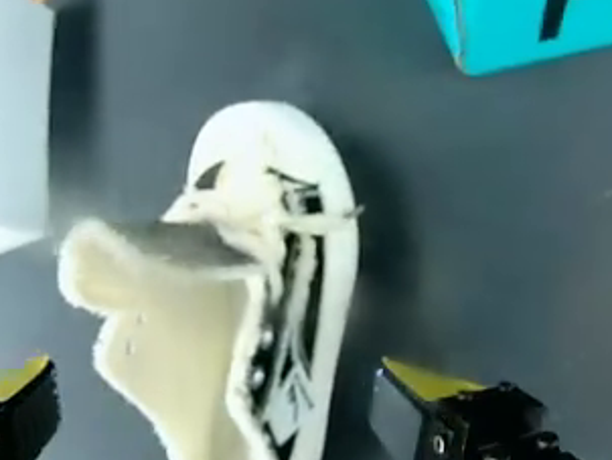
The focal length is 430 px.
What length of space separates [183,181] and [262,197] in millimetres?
137

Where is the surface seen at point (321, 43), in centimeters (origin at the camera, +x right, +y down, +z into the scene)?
(1.5, -13.1, 28.5)

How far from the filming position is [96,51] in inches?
14.65

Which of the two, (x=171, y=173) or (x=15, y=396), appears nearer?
(x=15, y=396)

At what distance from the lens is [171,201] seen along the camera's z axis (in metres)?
0.315

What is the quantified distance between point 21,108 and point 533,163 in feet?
1.473

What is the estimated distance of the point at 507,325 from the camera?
0.222m

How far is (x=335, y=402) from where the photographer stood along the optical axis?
0.252m

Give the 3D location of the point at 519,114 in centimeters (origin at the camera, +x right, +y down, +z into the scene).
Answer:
(13.3, -6.7, 23.2)

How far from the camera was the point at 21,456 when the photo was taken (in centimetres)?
7.3

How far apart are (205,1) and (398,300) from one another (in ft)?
0.941

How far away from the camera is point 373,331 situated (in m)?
0.250

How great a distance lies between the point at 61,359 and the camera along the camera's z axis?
34.2cm

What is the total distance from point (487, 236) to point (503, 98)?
0.084 meters

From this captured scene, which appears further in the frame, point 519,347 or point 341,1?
point 341,1

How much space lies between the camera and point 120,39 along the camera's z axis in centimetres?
36.1

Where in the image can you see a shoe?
[250, 307]

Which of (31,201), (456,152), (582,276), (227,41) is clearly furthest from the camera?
(31,201)
